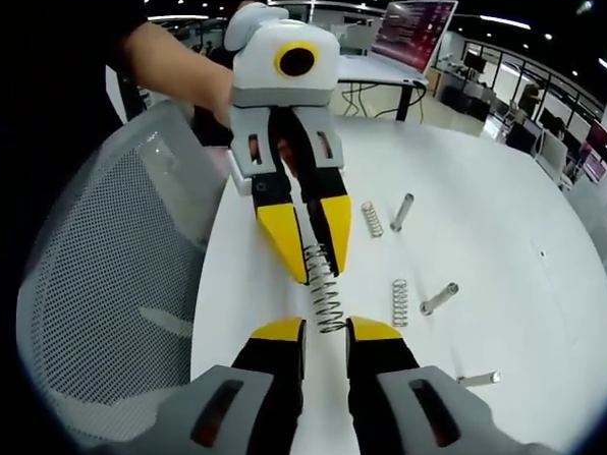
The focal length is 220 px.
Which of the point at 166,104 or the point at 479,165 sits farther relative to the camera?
the point at 479,165

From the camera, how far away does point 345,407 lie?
0.462 feet

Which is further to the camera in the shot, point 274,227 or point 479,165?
point 479,165

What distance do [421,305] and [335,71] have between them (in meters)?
0.238

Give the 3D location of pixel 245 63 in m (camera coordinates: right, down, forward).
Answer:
(-0.039, -0.104, 0.106)

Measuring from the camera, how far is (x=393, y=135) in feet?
1.521

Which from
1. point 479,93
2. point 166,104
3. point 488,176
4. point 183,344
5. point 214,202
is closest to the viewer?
point 183,344

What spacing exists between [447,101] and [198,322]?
544.6 centimetres

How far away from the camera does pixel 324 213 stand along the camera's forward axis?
13.4 centimetres

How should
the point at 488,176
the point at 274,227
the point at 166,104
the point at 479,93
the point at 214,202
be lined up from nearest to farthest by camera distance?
the point at 274,227
the point at 166,104
the point at 214,202
the point at 488,176
the point at 479,93

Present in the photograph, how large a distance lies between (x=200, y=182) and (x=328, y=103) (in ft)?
0.735

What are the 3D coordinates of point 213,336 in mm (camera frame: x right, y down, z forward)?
(-93, 110, 186)

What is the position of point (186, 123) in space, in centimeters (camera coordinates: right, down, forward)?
(-18.1, -15.7, 27.0)

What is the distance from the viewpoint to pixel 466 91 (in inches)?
119.71

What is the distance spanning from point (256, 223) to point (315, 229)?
154mm

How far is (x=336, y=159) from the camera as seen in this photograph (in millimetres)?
146

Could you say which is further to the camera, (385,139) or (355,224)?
(385,139)

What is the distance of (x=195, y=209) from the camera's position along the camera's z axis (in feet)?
0.900

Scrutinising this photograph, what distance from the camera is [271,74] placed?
0.114m

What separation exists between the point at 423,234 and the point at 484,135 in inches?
170.55

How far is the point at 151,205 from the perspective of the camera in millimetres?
208

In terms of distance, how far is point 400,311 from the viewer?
199mm

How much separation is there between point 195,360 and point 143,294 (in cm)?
8.7
